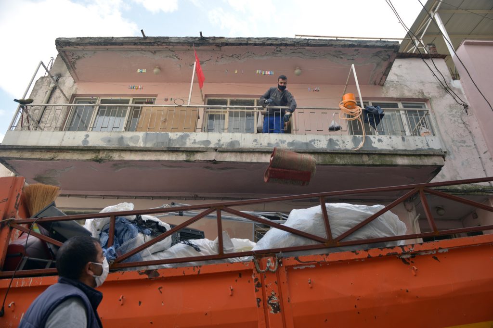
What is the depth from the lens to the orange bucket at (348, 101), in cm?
640.6
